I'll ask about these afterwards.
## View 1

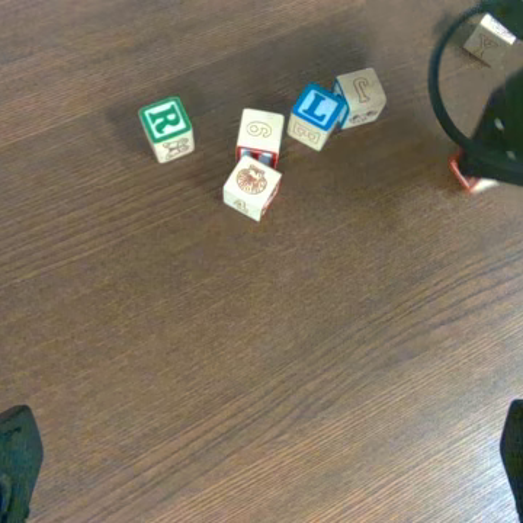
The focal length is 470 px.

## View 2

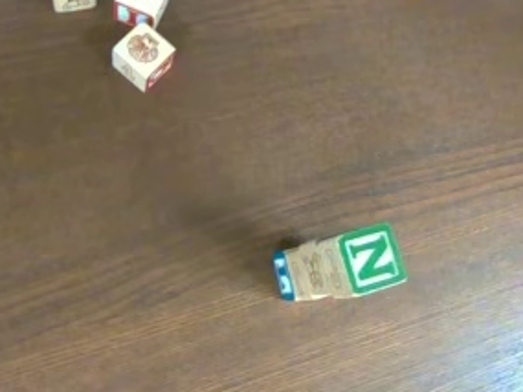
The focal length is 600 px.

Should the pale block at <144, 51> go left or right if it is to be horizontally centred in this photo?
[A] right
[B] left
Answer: A
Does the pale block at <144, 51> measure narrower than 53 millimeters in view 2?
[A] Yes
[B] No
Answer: A
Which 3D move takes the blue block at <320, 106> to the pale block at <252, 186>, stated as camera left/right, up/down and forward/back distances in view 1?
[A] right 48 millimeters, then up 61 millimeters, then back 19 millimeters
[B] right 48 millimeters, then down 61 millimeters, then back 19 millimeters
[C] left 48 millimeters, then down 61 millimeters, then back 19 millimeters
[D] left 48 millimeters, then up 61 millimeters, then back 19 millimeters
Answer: C
